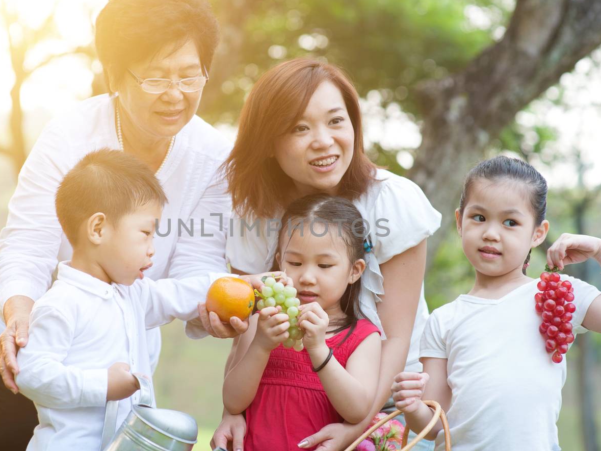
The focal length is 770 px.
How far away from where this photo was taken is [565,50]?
19.2 feet

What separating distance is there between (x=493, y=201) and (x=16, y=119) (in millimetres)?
6744

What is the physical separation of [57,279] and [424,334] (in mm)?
1237

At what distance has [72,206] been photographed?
2326 mm

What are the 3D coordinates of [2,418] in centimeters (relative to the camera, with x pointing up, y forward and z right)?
(-70, 275, -109)

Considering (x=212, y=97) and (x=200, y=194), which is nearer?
(x=200, y=194)

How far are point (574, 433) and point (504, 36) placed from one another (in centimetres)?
1819

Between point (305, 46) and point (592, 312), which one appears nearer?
point (592, 312)

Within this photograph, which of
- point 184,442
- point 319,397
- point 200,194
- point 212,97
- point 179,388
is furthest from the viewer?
point 179,388

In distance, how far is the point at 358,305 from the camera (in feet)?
8.62

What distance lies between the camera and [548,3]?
5.73 metres

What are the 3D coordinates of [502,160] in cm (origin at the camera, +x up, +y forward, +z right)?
(22, 259, 68)

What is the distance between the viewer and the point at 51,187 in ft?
8.79

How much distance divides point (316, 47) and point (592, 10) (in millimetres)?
4101

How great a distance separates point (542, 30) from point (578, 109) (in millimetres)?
4578

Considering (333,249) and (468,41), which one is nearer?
(333,249)

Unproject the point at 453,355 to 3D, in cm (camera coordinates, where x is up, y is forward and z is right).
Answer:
(-43, 254, 50)

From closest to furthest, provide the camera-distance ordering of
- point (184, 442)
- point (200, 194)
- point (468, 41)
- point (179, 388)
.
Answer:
point (184, 442) → point (200, 194) → point (468, 41) → point (179, 388)

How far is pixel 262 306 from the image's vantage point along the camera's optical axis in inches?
88.2

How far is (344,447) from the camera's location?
2333 mm

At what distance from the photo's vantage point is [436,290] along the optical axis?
9873mm

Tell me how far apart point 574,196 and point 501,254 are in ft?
29.4

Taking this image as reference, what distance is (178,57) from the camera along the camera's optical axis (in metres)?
2.67
